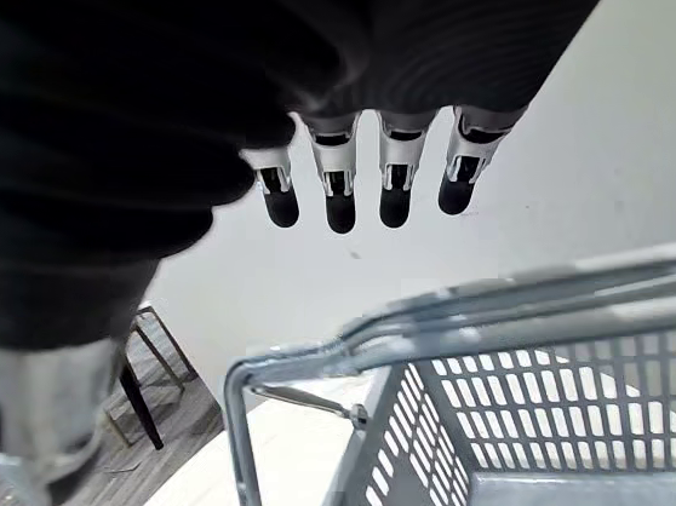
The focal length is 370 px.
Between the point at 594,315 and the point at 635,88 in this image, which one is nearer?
the point at 594,315

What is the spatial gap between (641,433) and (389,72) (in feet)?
1.240

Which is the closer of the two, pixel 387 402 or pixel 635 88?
pixel 387 402

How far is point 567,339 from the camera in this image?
0.319 feet

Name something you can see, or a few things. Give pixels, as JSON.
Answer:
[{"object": "basket handle", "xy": [441, 321]}]

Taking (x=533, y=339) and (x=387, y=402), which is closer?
(x=533, y=339)

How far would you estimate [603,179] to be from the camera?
17.35 inches

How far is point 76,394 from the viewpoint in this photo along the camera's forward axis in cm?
7.3

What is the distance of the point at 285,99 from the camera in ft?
0.203

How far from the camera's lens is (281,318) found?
2.298 feet

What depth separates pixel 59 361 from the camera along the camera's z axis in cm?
6.6

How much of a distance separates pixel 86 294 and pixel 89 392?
30 millimetres

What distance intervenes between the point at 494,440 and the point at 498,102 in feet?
1.163

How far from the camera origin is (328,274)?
2.028 feet

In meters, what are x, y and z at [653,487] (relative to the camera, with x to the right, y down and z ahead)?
(0.263, 0.196, 0.294)

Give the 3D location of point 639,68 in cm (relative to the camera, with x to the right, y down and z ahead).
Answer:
(30.7, -18.8, 38.5)

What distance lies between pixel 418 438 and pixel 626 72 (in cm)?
42.3

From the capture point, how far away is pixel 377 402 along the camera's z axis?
0.870ft
